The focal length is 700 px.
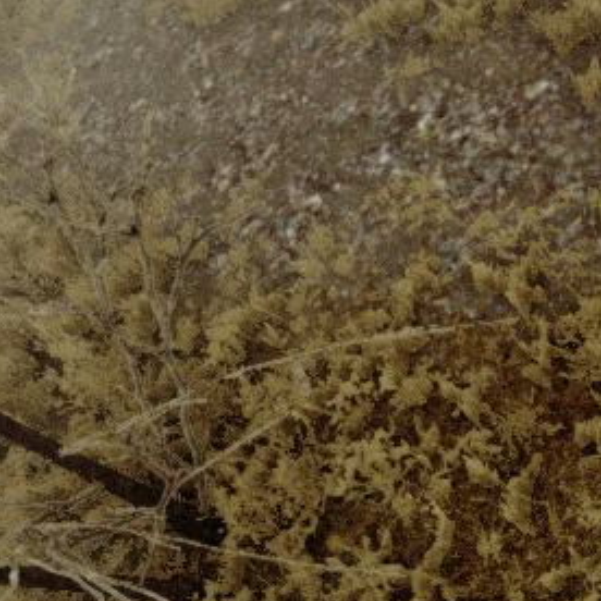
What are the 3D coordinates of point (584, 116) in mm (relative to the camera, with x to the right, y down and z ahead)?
(2318, -1500, 5330)

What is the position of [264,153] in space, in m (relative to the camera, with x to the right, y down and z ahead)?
(-0.33, -1.52, 7.06)

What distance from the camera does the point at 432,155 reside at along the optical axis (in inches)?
234

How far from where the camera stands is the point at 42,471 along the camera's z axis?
6228 mm

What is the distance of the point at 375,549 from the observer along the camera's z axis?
4.78 meters

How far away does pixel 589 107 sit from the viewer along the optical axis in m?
5.34

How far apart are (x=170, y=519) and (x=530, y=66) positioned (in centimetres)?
466

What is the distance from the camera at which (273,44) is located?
7809mm

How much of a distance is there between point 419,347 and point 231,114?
3.78 metres

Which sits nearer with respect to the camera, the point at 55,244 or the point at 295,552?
the point at 295,552

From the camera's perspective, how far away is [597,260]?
15.7 ft

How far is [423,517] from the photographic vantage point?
470 centimetres

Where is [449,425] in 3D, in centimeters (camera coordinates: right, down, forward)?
(106, 86, 486)

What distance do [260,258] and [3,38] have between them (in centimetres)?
721

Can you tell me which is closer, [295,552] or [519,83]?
[295,552]

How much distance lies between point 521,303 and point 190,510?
276 centimetres

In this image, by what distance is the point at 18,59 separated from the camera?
1074cm

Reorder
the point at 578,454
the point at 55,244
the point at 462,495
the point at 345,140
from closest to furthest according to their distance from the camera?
1. the point at 578,454
2. the point at 462,495
3. the point at 345,140
4. the point at 55,244

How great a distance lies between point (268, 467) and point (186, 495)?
885 millimetres

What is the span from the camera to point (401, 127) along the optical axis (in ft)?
20.6

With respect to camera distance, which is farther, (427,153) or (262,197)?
(262,197)

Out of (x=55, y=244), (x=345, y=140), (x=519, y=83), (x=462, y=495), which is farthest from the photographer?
(x=55, y=244)

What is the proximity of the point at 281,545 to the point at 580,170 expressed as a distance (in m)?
3.51
